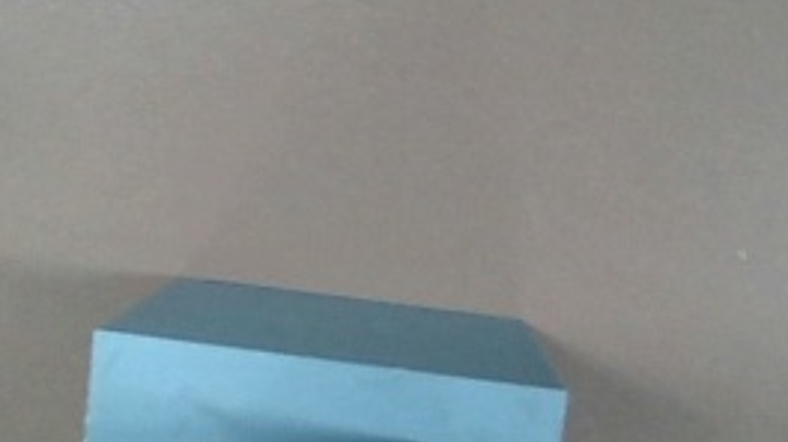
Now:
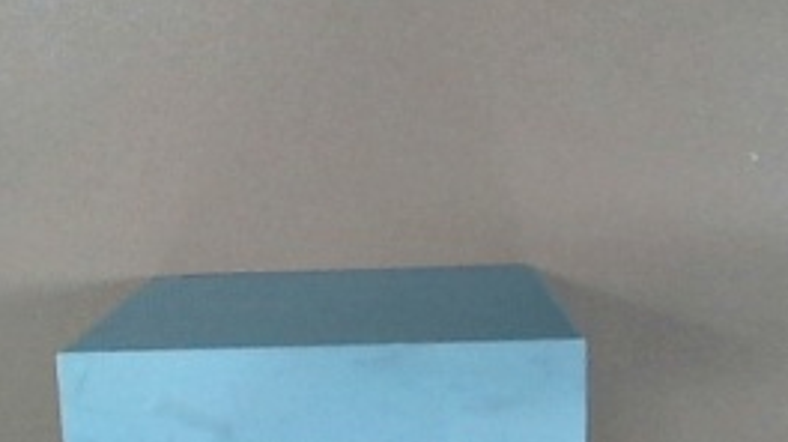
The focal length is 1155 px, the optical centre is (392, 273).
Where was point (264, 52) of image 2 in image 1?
[313, 89]
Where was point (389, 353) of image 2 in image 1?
[393, 377]
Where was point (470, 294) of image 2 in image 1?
[468, 337]
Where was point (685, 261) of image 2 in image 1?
[665, 339]
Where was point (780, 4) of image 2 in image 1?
[786, 121]
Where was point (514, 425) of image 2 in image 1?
out of view
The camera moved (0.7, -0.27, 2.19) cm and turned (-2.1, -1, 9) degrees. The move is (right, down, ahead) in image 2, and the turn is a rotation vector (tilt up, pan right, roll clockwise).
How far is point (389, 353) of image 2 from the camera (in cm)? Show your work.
Same point in image 1: (393, 377)
Lens distortion: small
Without the rotation = (393, 377) rotated by (2.1, 1, -9) degrees = (426, 332)
Shift in x = 426 - 389 = 37 px
Pixels from centre = 426 - 392 = 34 px
Depth = (focal length · move right - pixels from centre · move ahead) / shift = (1155 · 0.7 - 34 · 2.19) / 37 = (808.5 - 74.46) / 37 = 734.04 / 37 = 19.8 cm
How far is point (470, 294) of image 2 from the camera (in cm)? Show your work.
Same point in image 1: (468, 337)
Lens distortion: small
Without the rotation = (468, 337) rotated by (2.1, 1, -9) degrees = (494, 281)
Shift in x = 494 - 470 = 24 px
Pixels from centre = 494 - 392 = 102 px
Depth = (focal length · move right - pixels from centre · move ahead) / shift = (1155 · 0.7 - 102 · 2.19) / 24 = (808.5 - 223.38) / 24 = 585.12 / 24 = 24.4 cm
